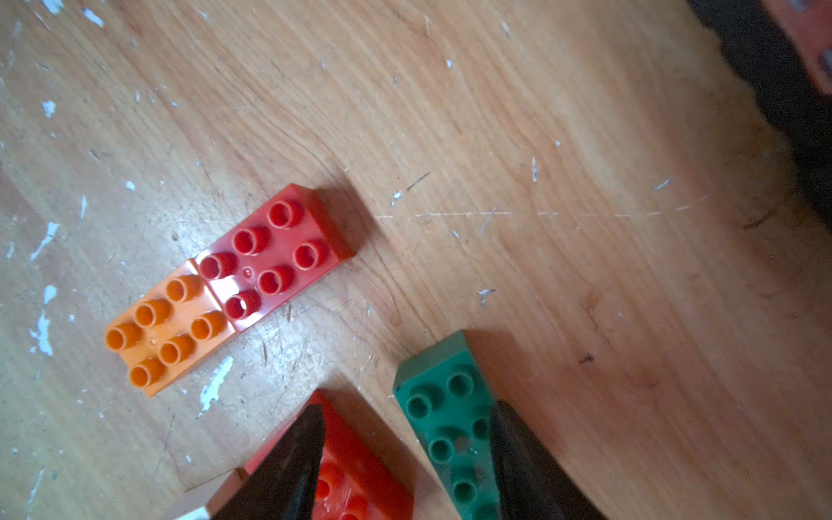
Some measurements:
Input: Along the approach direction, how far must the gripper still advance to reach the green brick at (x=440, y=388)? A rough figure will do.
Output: 12 mm
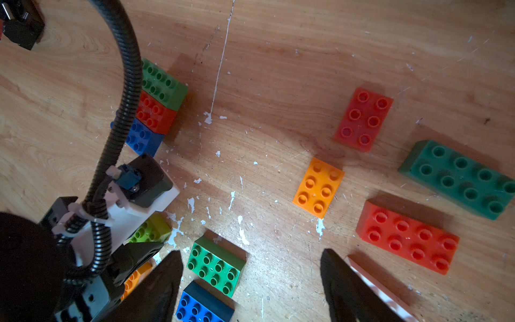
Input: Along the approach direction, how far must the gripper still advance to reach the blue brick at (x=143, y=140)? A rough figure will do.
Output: 139 mm
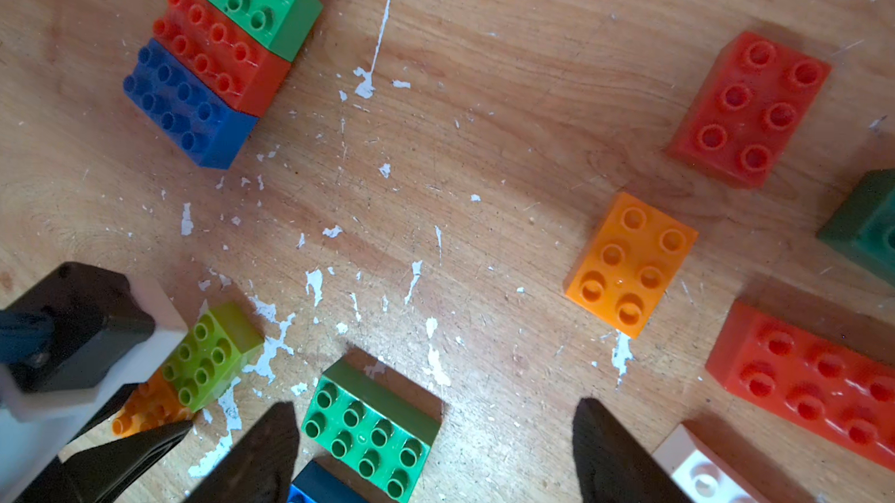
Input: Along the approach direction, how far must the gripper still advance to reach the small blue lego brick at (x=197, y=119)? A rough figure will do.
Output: 122 mm
